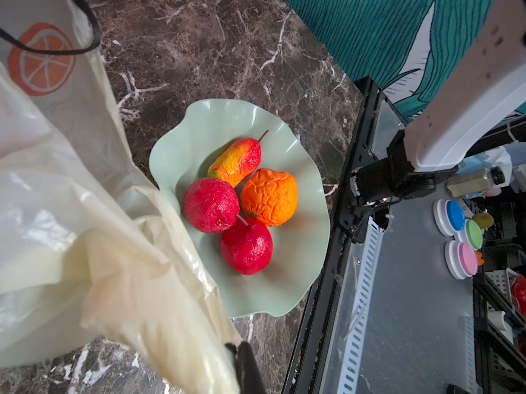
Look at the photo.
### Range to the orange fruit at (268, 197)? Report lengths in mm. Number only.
282

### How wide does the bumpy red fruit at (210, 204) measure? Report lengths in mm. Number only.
57

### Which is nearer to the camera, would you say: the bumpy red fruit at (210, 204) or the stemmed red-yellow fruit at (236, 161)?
bumpy red fruit

